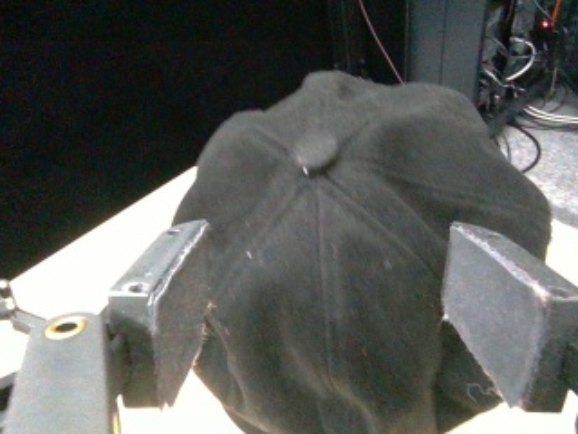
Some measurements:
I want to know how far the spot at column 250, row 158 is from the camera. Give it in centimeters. 18.9 cm
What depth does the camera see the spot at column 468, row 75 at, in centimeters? 128.5 cm
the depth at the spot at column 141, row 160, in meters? 1.191 m
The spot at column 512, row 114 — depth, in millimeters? 1502 mm
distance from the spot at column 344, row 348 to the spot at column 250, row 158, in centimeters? 9.6 cm
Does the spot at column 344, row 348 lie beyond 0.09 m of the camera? yes
